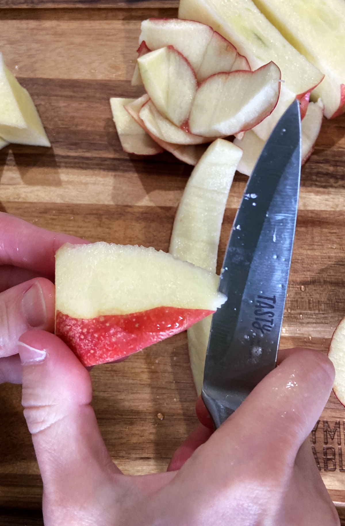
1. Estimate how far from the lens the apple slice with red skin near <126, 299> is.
It's roughly 4.2 inches from the lens.
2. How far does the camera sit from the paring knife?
4.5 inches, roughly.
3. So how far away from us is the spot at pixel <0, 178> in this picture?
Depth: 7.1 inches.
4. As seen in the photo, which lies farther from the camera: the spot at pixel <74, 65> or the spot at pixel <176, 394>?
My answer is the spot at pixel <74, 65>.
